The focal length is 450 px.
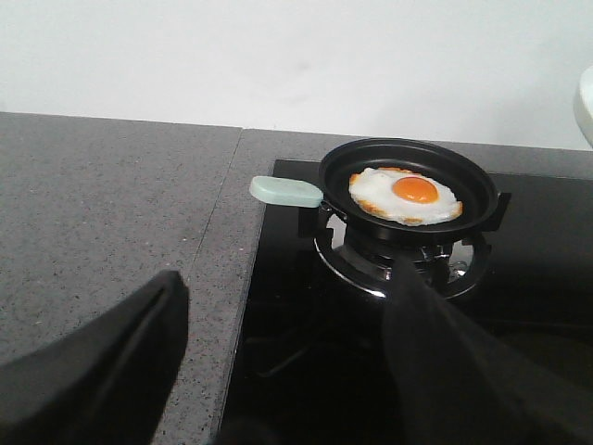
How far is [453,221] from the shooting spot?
406mm

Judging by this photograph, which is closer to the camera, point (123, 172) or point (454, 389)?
point (454, 389)

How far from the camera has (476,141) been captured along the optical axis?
27.87 inches

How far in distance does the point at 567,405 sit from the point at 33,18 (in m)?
0.758

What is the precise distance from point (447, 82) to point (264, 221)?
351mm

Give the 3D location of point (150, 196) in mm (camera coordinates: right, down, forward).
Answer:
(-177, -7, 549)

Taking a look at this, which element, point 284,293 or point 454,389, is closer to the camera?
point 454,389

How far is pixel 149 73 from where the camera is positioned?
0.676 metres

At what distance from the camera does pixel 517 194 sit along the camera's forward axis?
1.897ft

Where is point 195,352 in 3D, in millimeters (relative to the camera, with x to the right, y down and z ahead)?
(-82, 121, 367)

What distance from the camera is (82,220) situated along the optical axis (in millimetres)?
504

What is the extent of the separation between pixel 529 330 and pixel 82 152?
0.577 m

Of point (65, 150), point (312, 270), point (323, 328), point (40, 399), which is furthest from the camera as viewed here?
point (65, 150)

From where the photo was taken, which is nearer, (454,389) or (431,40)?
(454,389)

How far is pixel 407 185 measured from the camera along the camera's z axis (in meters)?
0.437

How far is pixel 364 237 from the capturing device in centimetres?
44.4

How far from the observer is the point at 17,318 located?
38.9cm

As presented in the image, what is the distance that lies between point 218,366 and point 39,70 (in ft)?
1.846

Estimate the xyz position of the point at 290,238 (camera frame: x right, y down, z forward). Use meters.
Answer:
(-0.007, 0.039, 0.487)

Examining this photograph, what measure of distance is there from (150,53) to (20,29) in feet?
0.603

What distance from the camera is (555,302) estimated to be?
42.1 cm

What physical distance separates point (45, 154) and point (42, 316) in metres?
0.307

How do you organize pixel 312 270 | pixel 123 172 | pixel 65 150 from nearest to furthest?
pixel 312 270
pixel 123 172
pixel 65 150
